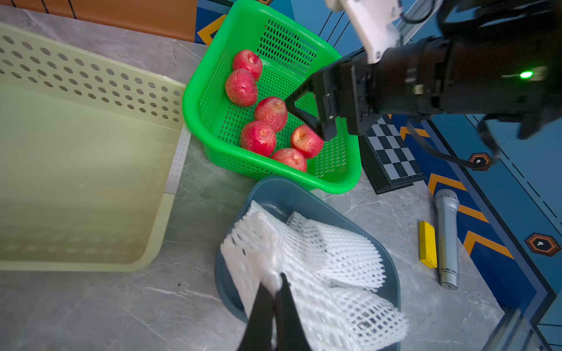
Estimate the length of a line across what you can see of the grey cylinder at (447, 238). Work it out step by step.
Actual size: about 22.4 cm
Edges: (447, 189), (447, 288)
Size in the image = 288 - 189 = 99 px
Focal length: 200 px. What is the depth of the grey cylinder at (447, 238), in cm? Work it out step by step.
Distance = focal length * actual size / size in the image = 200 * 22.4 / 99 = 45.3 cm
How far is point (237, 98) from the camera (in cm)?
35.3
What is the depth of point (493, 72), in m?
0.13
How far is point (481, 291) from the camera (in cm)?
44.0
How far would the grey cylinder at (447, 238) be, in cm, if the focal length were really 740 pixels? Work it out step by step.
Distance = focal length * actual size / size in the image = 740 * 22.4 / 99 = 167.4 cm
